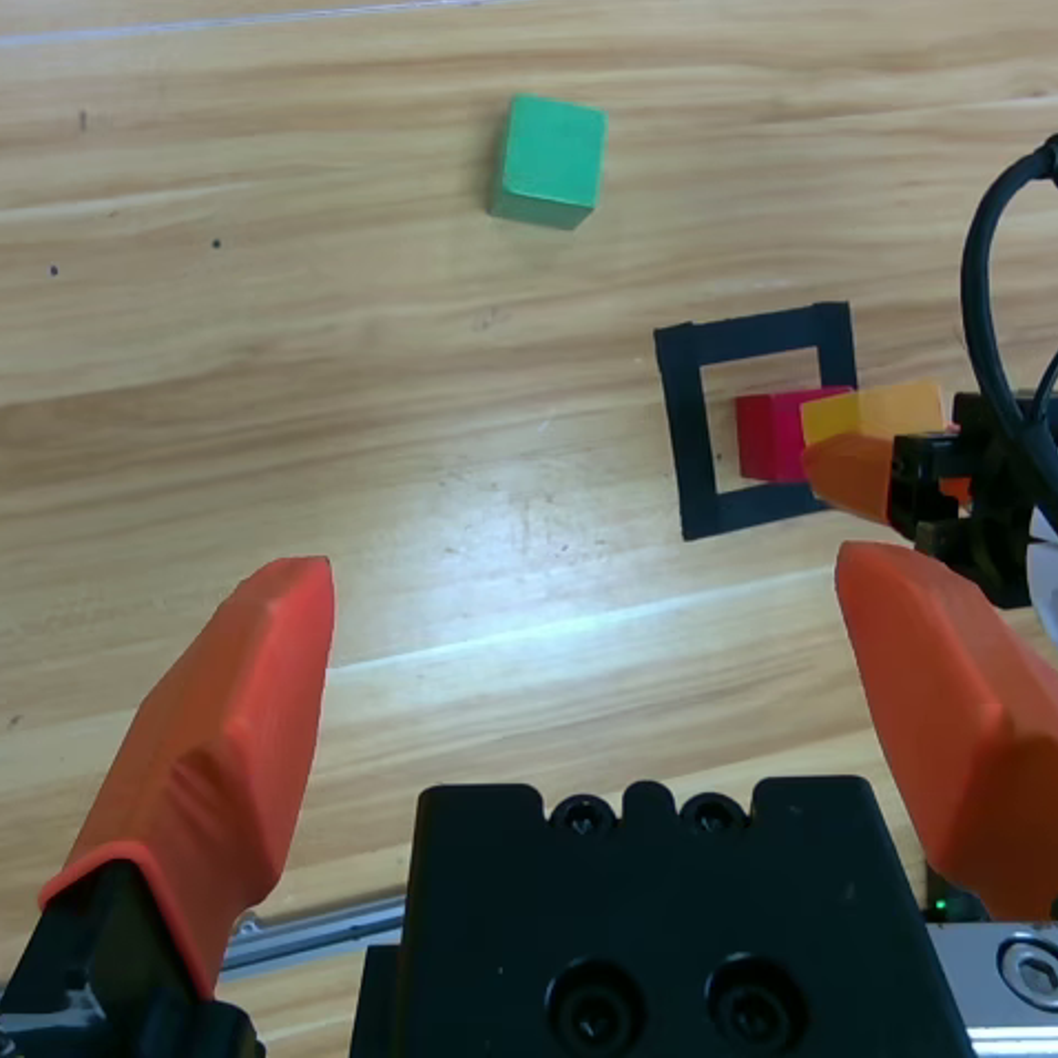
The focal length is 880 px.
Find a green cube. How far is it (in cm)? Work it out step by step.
Pixel: (554, 158)
Endpoints: (538, 224), (561, 102)
Size in pixels = √((561 − 538)² + (224 − 102)²) = 124 px
True size ≈ 5.0 cm
Depth = focal length × true size ÷ size in pixels = 880 × 5.0 ÷ 124 = 35.5 cm
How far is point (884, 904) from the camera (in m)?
0.069
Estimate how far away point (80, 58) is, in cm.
35.5
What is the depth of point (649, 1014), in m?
0.061
